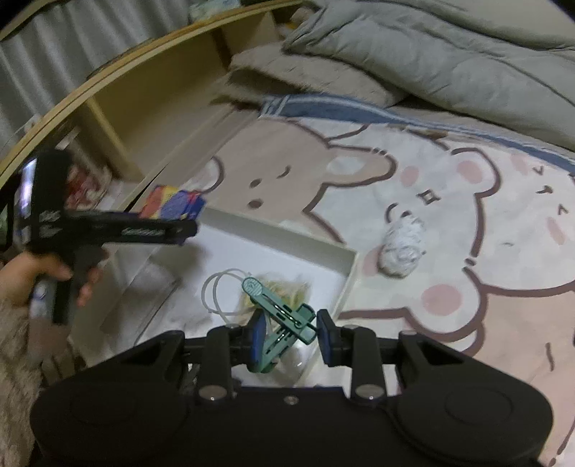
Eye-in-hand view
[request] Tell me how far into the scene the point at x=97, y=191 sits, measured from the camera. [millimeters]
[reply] 522 mm
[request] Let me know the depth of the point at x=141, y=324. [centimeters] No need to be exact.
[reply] 30 cm
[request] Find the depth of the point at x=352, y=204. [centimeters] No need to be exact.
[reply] 39 cm
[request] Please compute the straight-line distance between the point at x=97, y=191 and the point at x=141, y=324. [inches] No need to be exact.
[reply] 17 in
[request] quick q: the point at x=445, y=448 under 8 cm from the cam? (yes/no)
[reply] yes
